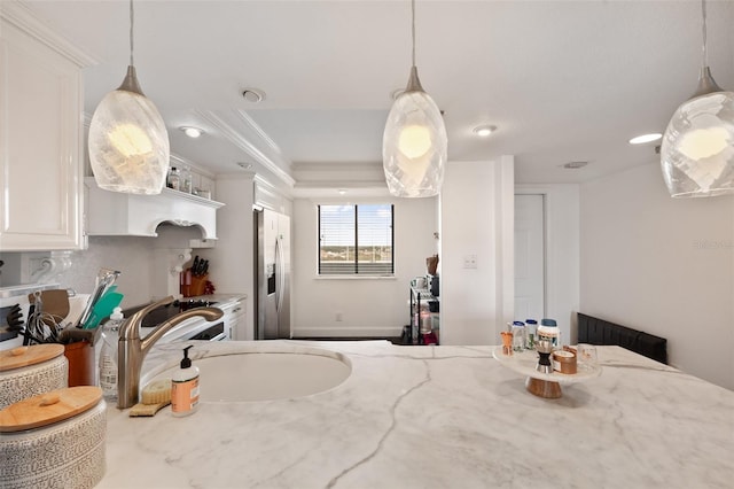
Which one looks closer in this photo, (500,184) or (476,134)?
(476,134)

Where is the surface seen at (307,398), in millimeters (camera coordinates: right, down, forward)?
(-173, 452, 849)

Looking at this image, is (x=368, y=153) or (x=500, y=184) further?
(x=368, y=153)

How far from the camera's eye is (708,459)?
62 cm

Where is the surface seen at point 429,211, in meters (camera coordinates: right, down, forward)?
(0.96, -0.50, 4.43)

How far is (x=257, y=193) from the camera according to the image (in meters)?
3.12

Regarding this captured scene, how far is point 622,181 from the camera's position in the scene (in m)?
2.94

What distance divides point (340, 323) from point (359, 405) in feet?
12.4

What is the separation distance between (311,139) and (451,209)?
151 cm

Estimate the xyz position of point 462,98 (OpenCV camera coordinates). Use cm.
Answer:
(51, -78, 154)

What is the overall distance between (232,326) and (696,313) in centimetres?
390

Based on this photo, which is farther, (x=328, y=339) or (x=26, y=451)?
(x=328, y=339)

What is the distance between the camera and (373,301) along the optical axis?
448 cm

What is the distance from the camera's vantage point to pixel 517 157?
102 inches

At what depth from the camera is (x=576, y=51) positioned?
1166 mm

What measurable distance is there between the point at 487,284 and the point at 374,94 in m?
2.05

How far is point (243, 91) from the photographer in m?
1.46

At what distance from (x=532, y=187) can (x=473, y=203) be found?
4.12ft

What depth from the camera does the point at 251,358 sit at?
128cm

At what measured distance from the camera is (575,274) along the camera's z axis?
3.50m

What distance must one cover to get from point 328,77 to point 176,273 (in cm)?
227

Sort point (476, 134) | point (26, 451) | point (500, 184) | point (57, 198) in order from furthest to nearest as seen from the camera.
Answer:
point (500, 184)
point (476, 134)
point (57, 198)
point (26, 451)

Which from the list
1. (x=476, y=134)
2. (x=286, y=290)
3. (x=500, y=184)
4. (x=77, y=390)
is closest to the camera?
(x=77, y=390)
